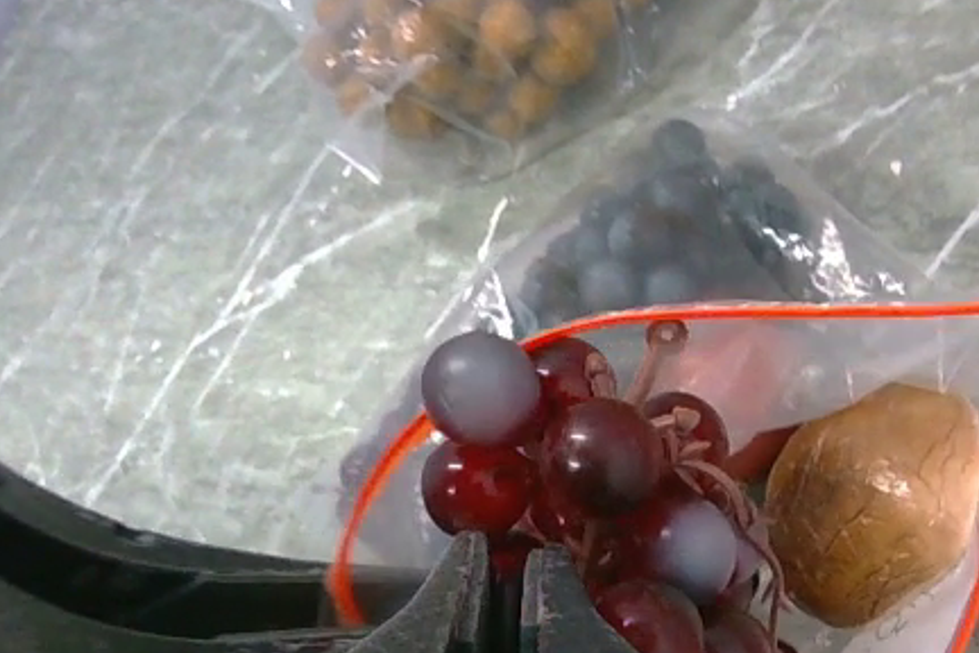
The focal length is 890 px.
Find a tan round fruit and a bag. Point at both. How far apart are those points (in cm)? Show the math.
Tan round fruit: pixel (875, 488), depth ≈ 21.2 cm
Bag: pixel (461, 35), depth ≈ 34.2 cm
Offset across the image ≈ 20.3 cm
Depth offset = 34.2 - 21.2 = 13.0 cm
Distance = sqrt(offset across the image^2 + depth offset^2) = sqrt(20.3^2 + 13.0^2) = 24.1 cm
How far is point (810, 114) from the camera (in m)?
0.334
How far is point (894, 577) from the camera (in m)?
0.212
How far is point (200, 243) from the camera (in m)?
0.485
